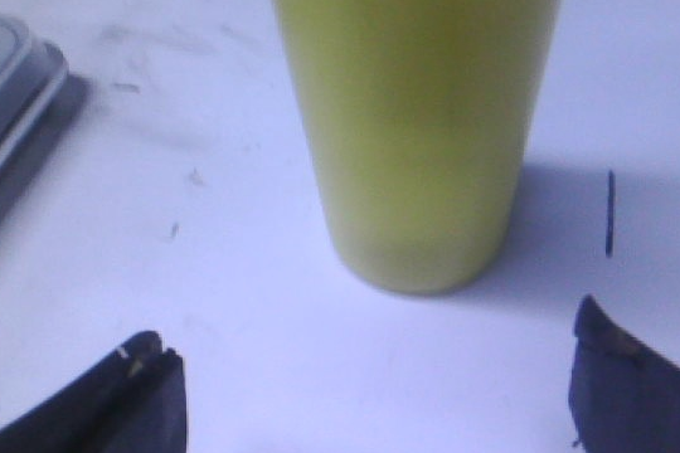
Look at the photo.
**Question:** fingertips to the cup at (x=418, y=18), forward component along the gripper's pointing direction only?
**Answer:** ~2.0 cm

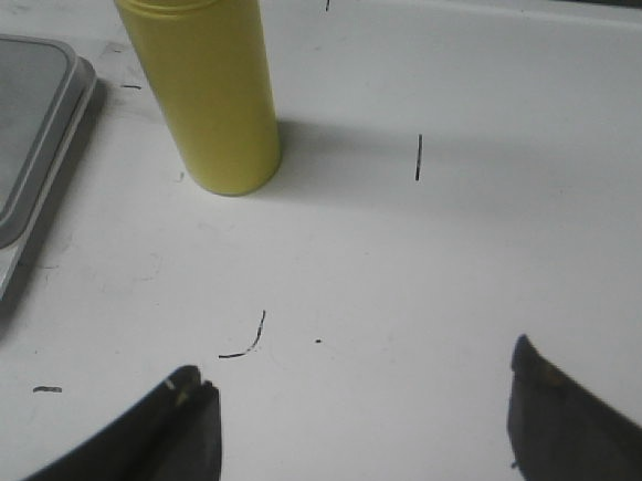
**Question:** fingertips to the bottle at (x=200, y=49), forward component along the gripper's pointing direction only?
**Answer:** ~16.0 cm

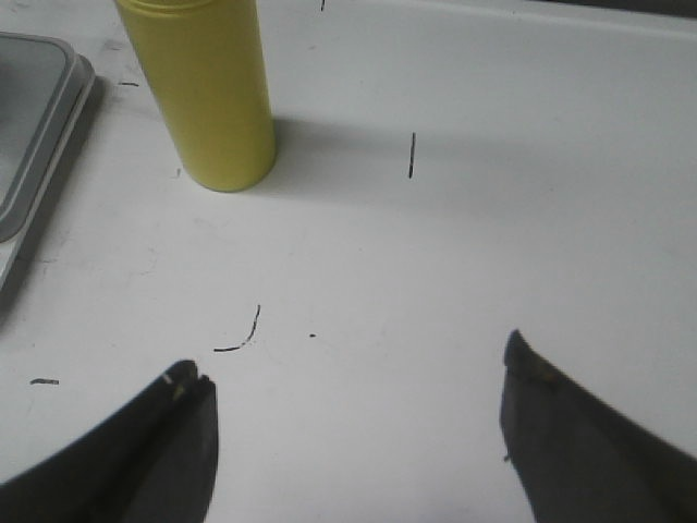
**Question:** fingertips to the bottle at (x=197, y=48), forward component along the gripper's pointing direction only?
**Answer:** ~16.0 cm

